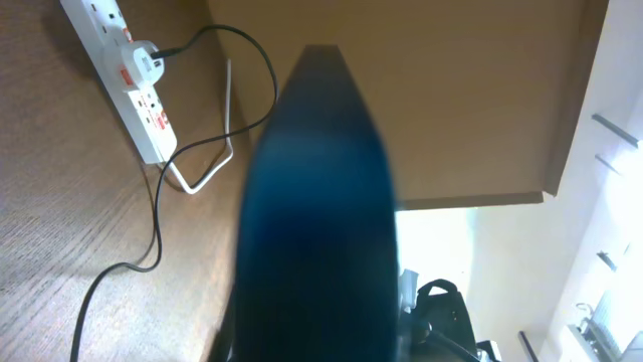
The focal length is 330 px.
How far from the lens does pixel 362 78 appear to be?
29.93 inches

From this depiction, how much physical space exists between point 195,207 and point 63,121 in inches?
10.28

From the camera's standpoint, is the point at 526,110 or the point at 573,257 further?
the point at 573,257

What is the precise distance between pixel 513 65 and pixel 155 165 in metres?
0.740

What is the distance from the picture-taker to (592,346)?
3.064 meters

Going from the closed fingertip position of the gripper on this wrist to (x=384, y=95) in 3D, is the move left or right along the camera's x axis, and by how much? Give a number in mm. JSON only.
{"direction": "right", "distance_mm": 149}

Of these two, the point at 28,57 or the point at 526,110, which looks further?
the point at 526,110

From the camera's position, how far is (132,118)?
406 mm

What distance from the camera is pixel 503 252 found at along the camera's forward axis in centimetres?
317.1

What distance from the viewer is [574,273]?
319.9cm

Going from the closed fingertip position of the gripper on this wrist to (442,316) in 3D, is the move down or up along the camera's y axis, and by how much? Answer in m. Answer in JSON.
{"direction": "down", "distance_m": 0.076}

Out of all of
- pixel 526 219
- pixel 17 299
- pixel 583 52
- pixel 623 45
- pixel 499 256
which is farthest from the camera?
pixel 499 256

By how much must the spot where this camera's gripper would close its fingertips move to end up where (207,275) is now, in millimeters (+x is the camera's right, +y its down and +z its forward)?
(-201, 131, 478)

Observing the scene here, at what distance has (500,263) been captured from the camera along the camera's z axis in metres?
3.248

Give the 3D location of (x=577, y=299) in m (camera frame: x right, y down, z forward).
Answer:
(2.540, 1.168, 3.210)

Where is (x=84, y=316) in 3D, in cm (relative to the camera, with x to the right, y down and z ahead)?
(-23.9, 13.6, 32.5)

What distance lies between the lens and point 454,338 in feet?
0.835

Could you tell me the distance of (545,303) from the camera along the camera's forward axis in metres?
3.458

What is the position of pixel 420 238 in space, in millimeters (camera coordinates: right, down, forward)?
(967, 561, 3202)

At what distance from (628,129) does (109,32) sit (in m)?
3.272

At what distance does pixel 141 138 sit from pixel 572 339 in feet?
14.211

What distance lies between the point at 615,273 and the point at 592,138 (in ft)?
3.934

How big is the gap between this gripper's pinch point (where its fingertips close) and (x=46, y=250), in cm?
32.0

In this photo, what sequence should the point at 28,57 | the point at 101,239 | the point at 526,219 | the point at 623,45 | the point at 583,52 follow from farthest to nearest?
the point at 526,219 > the point at 623,45 > the point at 583,52 > the point at 101,239 > the point at 28,57

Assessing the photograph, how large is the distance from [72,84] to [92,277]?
8.02 inches

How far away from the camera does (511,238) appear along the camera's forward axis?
308.7 cm

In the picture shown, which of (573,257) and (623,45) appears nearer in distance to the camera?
(623,45)
